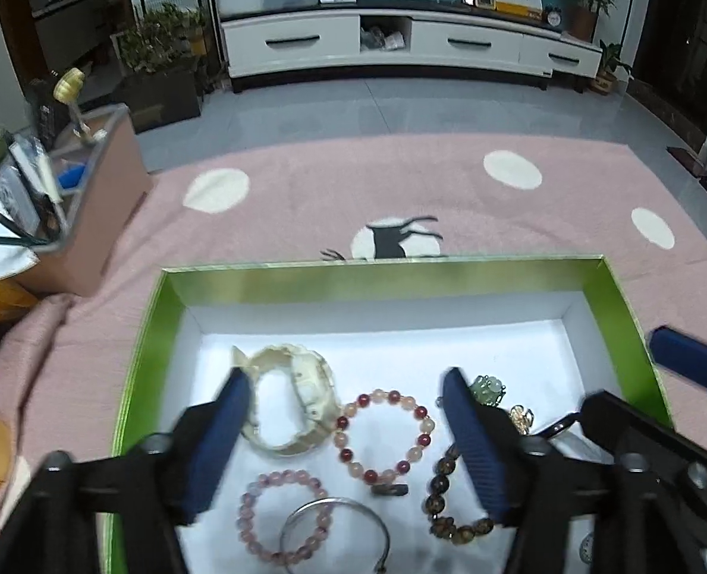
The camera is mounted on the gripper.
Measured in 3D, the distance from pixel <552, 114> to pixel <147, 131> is 75 in.
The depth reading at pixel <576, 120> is 57 in.
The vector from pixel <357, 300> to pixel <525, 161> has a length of 12 in.
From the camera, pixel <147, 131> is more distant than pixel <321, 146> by 38 in.
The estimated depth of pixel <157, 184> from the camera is 14 in.
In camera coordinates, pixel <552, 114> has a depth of 57 in.
